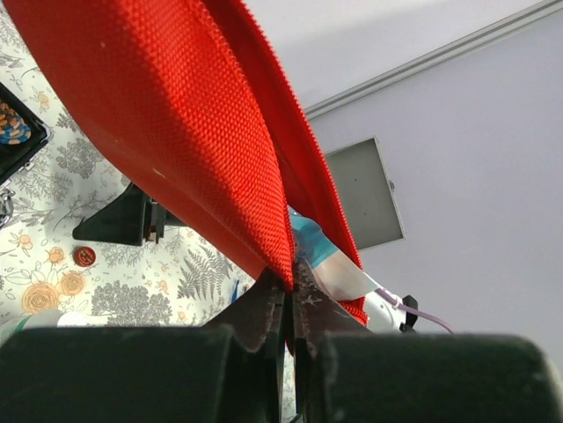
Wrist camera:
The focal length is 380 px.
<question>How far is pixel 282,43 from me, looking through this camera?</question>
<answer>725 millimeters</answer>
<question>How far is pixel 162,211 from me, looking through this camera?</question>
<answer>464 millimeters</answer>
<question>How far is pixel 318,318 from me, looking through this camera?</question>
<answer>83 millimeters</answer>
<question>How far is pixel 196,247 from me, looking through this camera?</question>
<answer>672 millimeters</answer>
<question>How far is pixel 246,69 from me, looking through this camera?</question>
<answer>98 millimeters</answer>
<question>How far is pixel 469,125 from me, looking through this camera?</question>
<answer>887 millimeters</answer>
<question>How far is pixel 173,18 from me, looking through this camera?</question>
<answer>79 millimeters</answer>
